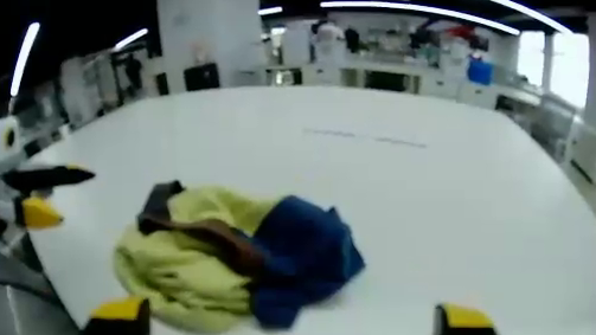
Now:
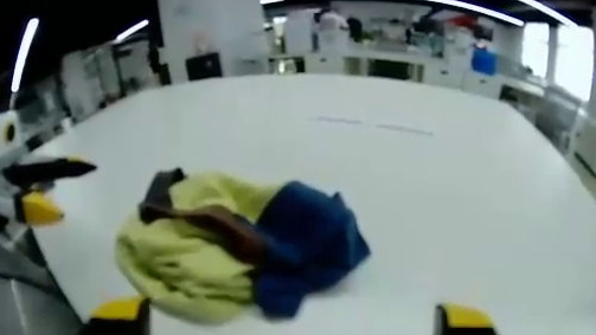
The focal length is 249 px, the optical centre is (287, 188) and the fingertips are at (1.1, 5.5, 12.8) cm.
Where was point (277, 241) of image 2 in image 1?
[274, 254]
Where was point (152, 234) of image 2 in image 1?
[150, 246]
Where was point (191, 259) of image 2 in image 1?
[189, 271]
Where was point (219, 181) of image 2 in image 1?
[217, 195]
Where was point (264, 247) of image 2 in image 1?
[261, 260]
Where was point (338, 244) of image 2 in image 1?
[333, 257]
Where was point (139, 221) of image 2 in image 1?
[137, 233]
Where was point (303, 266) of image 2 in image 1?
[299, 279]
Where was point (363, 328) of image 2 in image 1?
out of view
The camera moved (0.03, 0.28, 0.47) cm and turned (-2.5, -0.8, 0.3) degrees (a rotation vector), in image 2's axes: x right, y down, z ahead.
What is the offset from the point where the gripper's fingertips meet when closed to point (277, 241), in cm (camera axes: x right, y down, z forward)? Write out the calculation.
Same point in image 1: (274, 254)
Lens distortion: small
Without the rotation = (274, 254) rotated by (2.5, 0.8, -0.3) degrees = (278, 243)
Shift in y = 243 − 241 = 2 px, too small to triangulate
Depth ≈ 21.2 cm
Right of the camera = (x − centre x) × depth ÷ focal length = (277 − 287) × 21.2 ÷ 249 = -0.9 cm
Down from the camera = (y − centre y) × depth ÷ focal length = (241 − 188) × 21.2 ÷ 249 = 4.5 cm
Offset = (right, down, depth) − fingertips = (-0.9, 4.5, 21.2) − (1.1, 5.5, 12.8) = (-2.0, -1.0, 8.4) cm
Between the fingers? no
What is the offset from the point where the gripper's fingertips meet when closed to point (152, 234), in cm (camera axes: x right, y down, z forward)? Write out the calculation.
Same point in image 1: (150, 246)
Lens distortion: too large to triangulate
Depth ≈ 21.7 cm
Right of the camera ≈ -13.3 cm
Down from the camera ≈ 4.6 cm
Offset = (right, down, depth) − fingertips = (-13.3, 4.6, 21.7) − (1.1, 5.5, 12.8) = (-14.4, -0.9, 8.9) cm
Between the fingers? no
